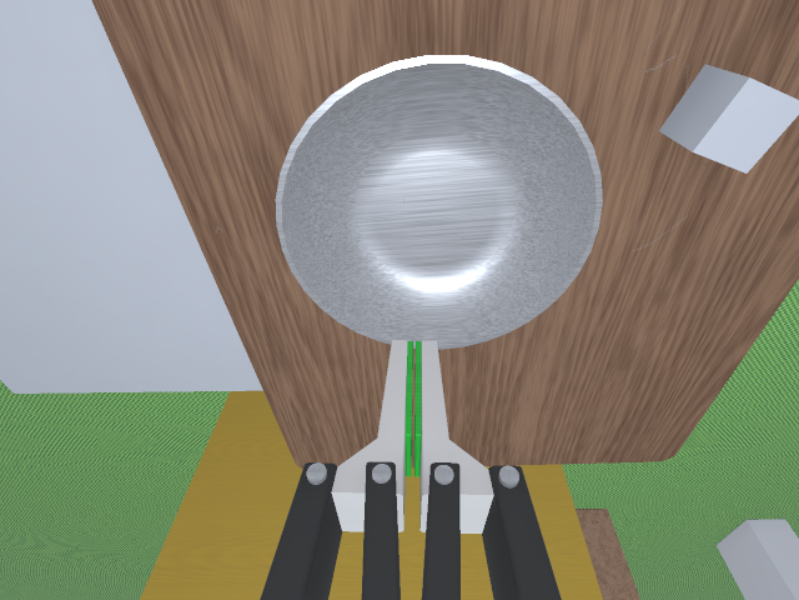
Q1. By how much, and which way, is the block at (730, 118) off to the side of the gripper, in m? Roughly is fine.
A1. 0.14 metres to the right

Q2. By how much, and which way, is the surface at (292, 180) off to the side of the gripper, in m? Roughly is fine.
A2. 0.06 metres to the left

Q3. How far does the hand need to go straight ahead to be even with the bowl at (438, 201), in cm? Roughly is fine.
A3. 12 centimetres

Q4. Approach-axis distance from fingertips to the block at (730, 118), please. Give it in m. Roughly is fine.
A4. 0.10 metres

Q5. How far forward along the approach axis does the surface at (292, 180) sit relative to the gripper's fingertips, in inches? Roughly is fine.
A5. 4 inches

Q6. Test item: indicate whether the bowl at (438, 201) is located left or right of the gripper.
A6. Right

